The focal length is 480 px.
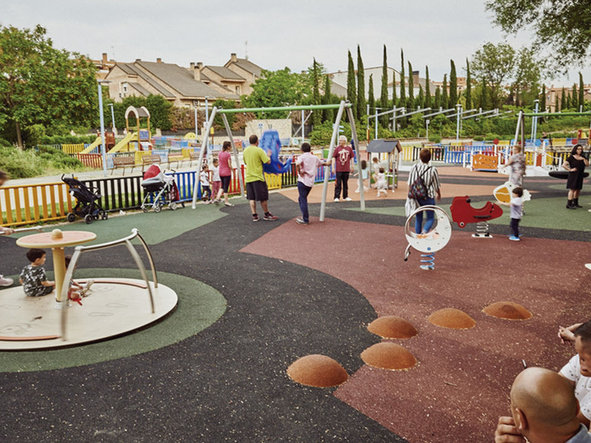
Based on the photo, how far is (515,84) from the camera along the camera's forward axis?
81619 mm

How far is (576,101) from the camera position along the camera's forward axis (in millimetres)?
83658

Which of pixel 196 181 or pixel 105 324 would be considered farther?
pixel 196 181

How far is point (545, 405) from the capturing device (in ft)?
6.29

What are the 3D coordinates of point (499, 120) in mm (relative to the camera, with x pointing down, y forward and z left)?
(-13582, 67147, -27321)

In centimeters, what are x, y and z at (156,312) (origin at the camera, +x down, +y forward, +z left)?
(106, 549, 163)

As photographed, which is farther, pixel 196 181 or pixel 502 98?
pixel 502 98

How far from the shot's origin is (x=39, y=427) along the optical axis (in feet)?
10.9

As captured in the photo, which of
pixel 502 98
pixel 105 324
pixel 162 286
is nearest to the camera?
pixel 105 324

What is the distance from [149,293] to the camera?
5.35 meters

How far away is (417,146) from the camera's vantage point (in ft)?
112

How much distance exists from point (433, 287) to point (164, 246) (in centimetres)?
503

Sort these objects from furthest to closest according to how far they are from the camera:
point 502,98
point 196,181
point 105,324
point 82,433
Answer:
point 502,98, point 196,181, point 105,324, point 82,433

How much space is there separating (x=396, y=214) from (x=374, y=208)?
1195mm

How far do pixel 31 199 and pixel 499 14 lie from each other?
1832 centimetres

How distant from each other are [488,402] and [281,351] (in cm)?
182

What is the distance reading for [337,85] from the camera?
80616 millimetres

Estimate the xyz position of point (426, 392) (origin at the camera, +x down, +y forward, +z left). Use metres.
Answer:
(1.38, 3.96, -1.05)

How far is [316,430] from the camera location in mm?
3411

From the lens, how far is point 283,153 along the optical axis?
109 feet

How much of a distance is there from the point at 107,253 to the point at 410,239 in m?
5.34

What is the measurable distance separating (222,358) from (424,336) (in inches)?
82.1

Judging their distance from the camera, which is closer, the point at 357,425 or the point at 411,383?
the point at 357,425
